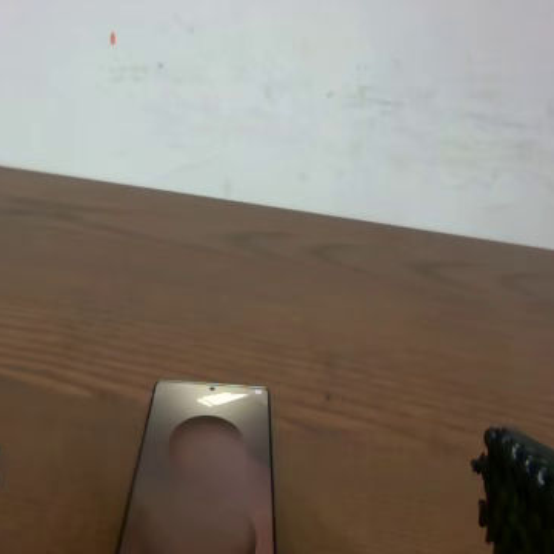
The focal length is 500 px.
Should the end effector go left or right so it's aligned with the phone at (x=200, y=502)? Left.
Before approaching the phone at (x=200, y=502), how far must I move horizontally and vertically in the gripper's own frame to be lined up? Left 2.5 centimetres / down 15.4 centimetres.
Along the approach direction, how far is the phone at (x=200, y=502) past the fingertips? 11.6 centimetres.
